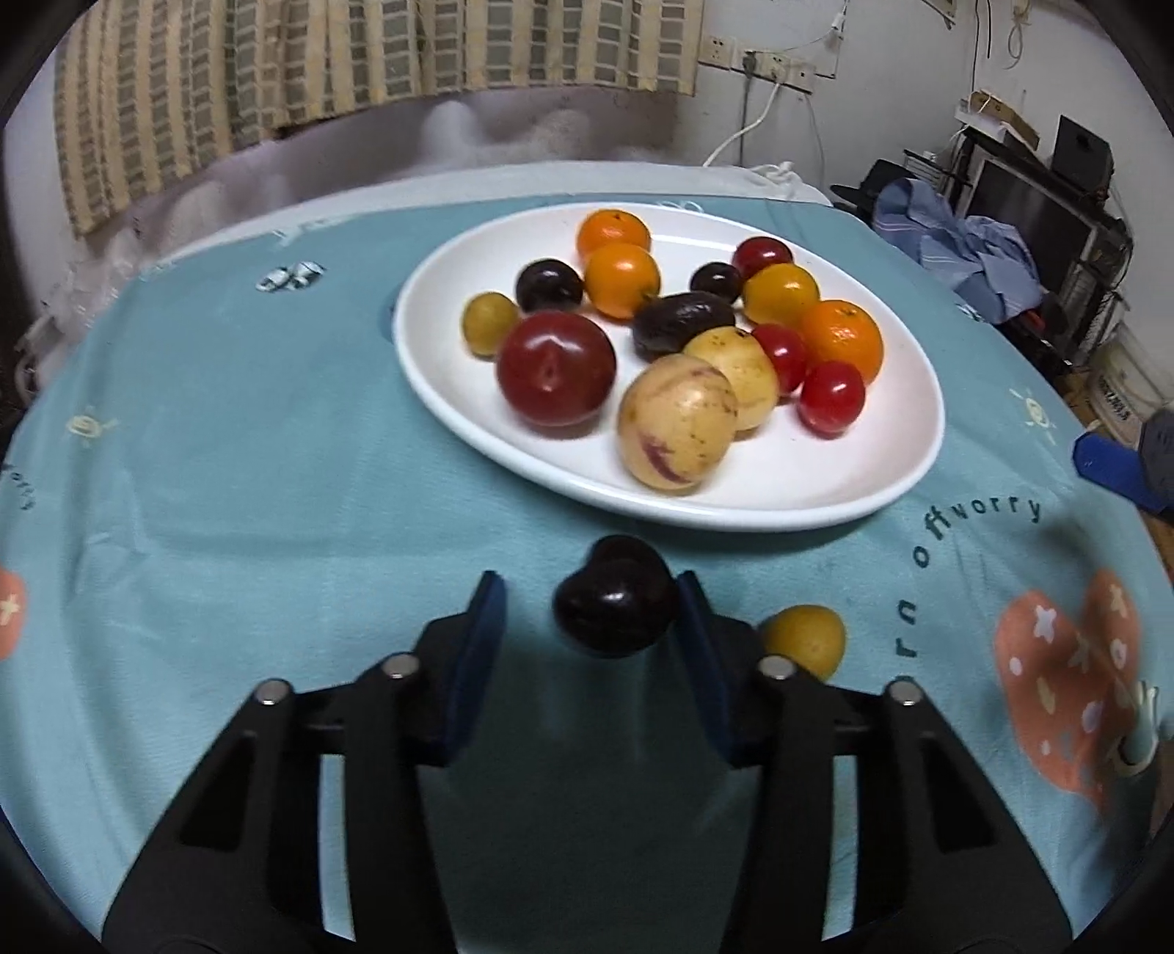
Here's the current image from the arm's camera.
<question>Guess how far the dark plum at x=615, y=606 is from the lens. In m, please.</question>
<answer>Depth: 0.101 meters.</answer>
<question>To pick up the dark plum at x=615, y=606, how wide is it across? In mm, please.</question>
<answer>Close to 26 millimeters.</answer>
